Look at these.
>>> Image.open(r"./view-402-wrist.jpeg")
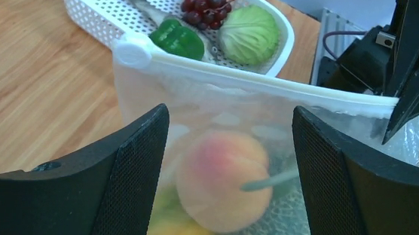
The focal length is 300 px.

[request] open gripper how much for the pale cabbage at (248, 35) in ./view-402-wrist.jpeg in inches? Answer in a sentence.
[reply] To fit around the pale cabbage at (248, 35) in ./view-402-wrist.jpeg, the fingers should spread 3.6 inches.
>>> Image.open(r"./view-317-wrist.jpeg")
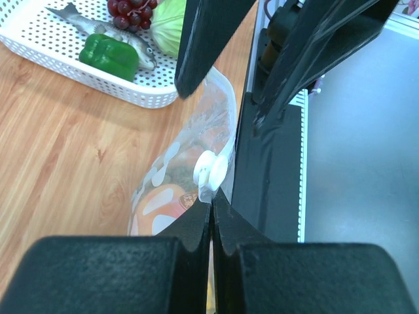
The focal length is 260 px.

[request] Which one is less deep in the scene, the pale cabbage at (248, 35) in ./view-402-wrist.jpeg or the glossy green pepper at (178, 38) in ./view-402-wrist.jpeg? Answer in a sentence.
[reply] When the pale cabbage at (248, 35) in ./view-402-wrist.jpeg and the glossy green pepper at (178, 38) in ./view-402-wrist.jpeg are compared by distance to the camera, the closer is the glossy green pepper.
